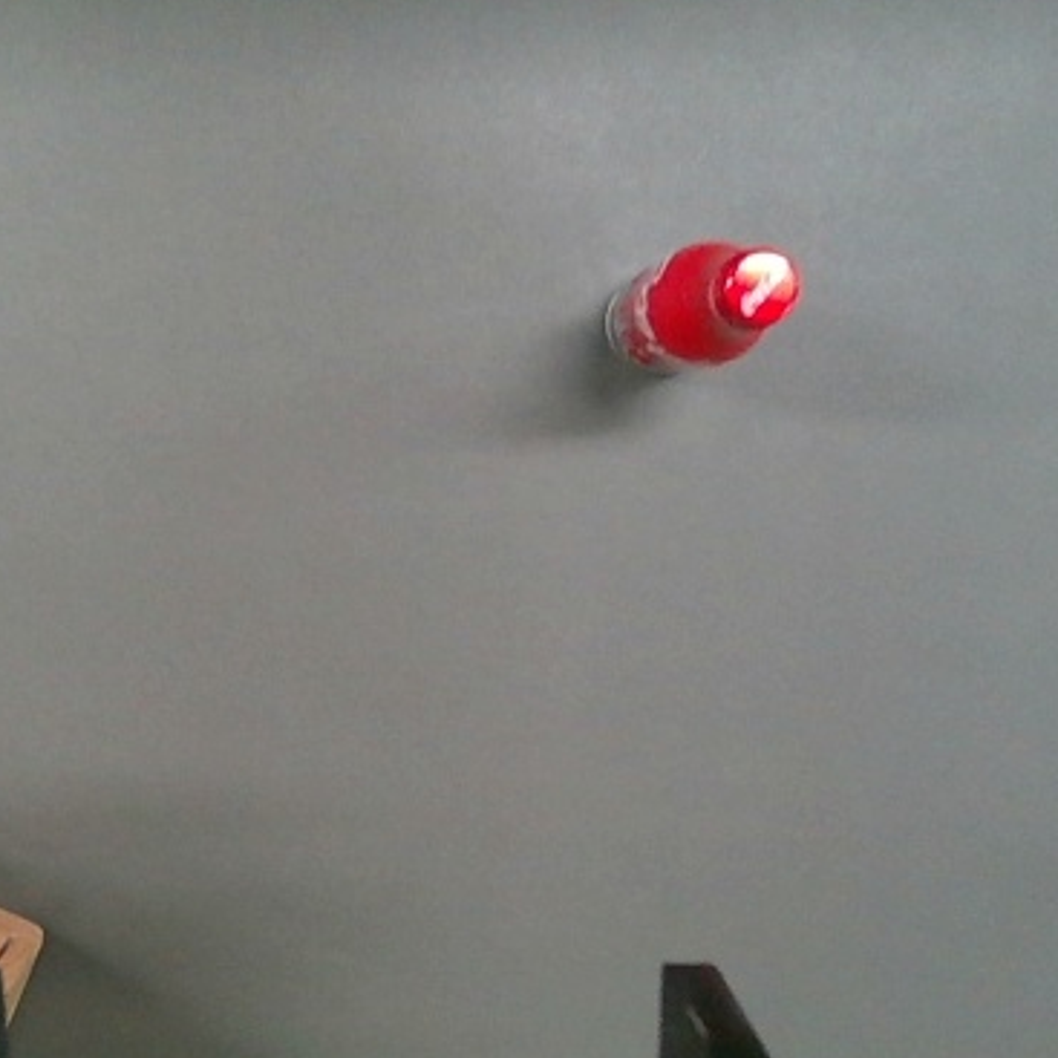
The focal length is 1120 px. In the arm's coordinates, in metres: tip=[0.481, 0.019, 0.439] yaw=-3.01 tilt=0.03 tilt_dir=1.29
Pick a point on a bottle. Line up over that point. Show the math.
Bottle: at (701, 307)
Where the gripper would land: (385, 578)
Error right in the image ≈ 0.126 m
Error up in the image ≈ 0.121 m
Image right, in the arm's axes = (cos(yaw), sin(yaw)) = (cos(-3.01), sin(-3.01)) = (-0.991, -0.131)
Image up, in the arm's axes = (-sin(yaw), cos(yaw)) = (0.131, -0.991)
Move = error right × image right + error up × image up = 0.126 × (-0.991, -0.131) + 0.121 × (0.131, -0.991) = (-0.109, -0.136) m
Target = tip + move = (0.481, 0.019) + (-0.109, -0.136) = (0.372, -0.117) m
Length of the move = √((-0.109)² + (-0.136)²) = 0.174 m
Lined up before the move (within 0.02 m)? 0.174 ≥ 0.02, so no
